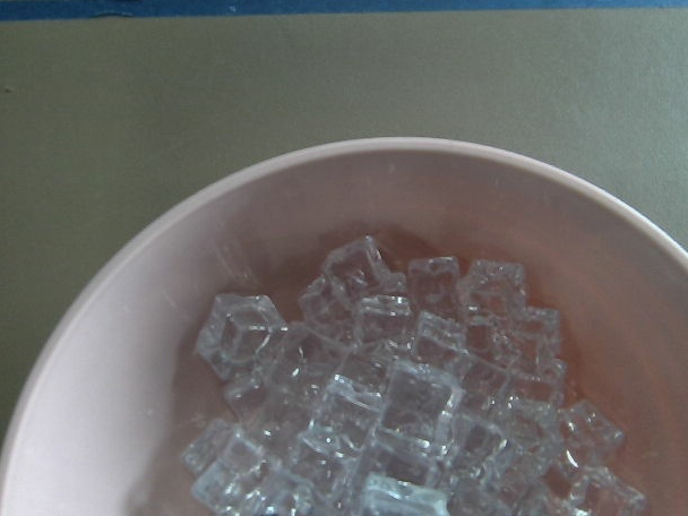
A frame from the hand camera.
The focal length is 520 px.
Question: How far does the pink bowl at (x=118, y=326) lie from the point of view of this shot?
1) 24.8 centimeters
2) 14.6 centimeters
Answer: 2

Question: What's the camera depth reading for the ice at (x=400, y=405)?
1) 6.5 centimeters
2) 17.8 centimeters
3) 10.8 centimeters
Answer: 2

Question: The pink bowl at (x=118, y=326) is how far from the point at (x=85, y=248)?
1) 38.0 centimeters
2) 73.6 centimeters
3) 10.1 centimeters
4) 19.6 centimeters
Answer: 3

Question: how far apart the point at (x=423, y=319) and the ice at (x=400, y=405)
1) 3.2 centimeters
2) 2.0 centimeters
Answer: 1

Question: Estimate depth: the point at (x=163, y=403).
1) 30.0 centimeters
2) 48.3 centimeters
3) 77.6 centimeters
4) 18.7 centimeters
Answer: 4

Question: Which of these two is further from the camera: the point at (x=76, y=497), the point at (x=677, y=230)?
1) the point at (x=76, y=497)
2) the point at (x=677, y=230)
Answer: 2

